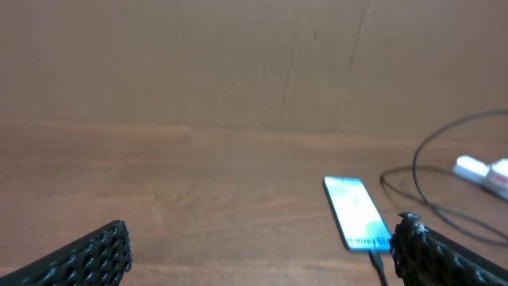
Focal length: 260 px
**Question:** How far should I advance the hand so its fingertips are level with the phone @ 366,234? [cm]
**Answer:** 21 cm more.

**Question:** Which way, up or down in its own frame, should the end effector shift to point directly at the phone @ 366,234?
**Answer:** It's down.

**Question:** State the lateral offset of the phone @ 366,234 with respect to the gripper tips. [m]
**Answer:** For the phone @ 366,234: 0.16 m right.

